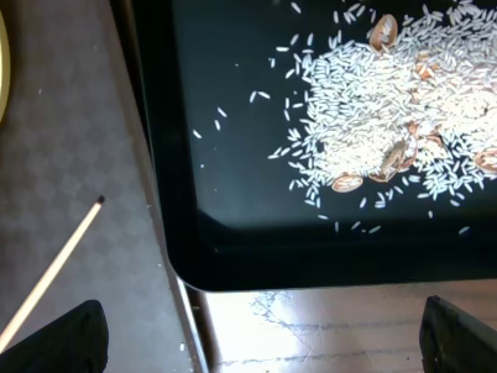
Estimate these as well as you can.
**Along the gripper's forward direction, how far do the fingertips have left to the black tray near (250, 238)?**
The along-axis distance from the fingertips to the black tray near (250, 238) works out to 14.7 centimetres.

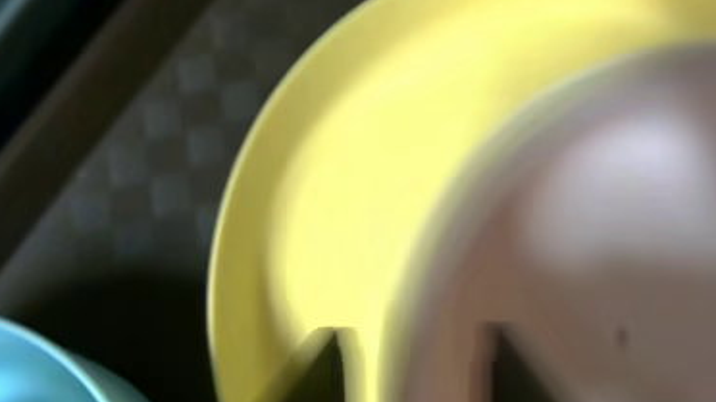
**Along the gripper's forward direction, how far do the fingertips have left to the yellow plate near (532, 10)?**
The along-axis distance from the fingertips to the yellow plate near (532, 10) works out to 10.8 centimetres.

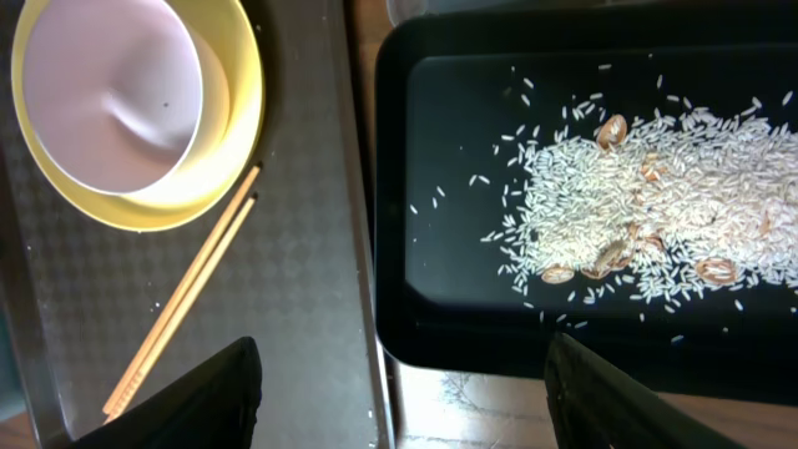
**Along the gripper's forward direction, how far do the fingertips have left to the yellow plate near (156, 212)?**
The along-axis distance from the fingertips to the yellow plate near (156, 212) works out to 18.6 centimetres.

